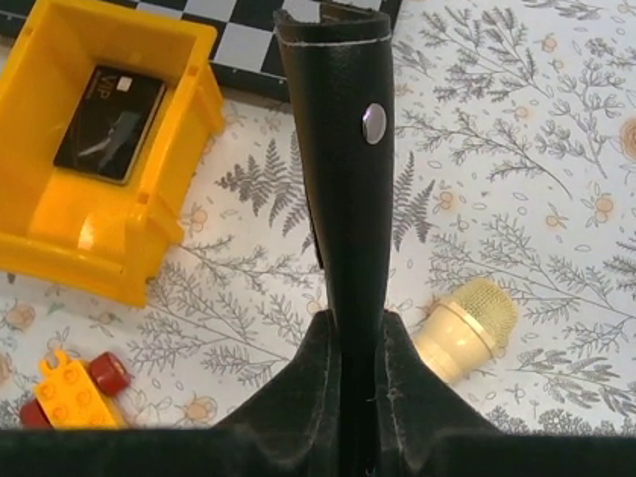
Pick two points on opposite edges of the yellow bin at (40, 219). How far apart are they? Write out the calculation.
True size ≈ 18.0 cm
Opposite edges: (38, 276), (136, 13)
Size in the image = sqrt((136 - 38)^2 + (276 - 13)^2) = 281 px
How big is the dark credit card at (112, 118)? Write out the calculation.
True size ≈ 8.4 cm
Opposite edges: (88, 173), (132, 73)
Size in the image = sqrt((132 - 88)^2 + (173 - 73)^2) = 109 px
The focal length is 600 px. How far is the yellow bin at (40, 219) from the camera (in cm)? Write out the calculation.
Depth = focal length * true size / size in the image = 600 * 18.0 / 281 = 38.4 cm
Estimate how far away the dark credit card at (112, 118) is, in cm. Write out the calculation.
Depth = focal length * true size / size in the image = 600 * 8.4 / 109 = 46.2 cm
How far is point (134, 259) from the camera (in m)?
0.355
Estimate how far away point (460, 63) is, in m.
0.469
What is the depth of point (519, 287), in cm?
41.8
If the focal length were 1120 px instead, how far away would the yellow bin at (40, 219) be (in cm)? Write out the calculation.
Depth = focal length * true size / size in the image = 1120 * 18.0 / 281 = 71.7 cm
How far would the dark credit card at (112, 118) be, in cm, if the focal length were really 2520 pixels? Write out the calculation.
Depth = focal length * true size / size in the image = 2520 * 8.4 / 109 = 194.2 cm
